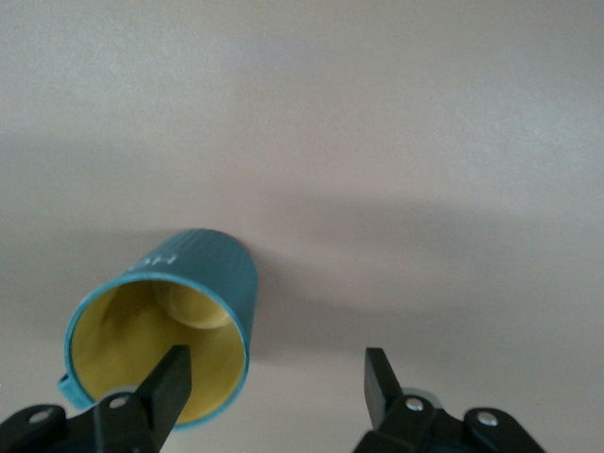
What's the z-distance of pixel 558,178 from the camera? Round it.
10 inches

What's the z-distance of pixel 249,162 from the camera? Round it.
9 inches

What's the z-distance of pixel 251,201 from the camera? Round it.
10 inches

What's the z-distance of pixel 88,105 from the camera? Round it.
9 inches

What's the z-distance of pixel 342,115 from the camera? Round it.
9 inches

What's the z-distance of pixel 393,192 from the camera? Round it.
10 inches

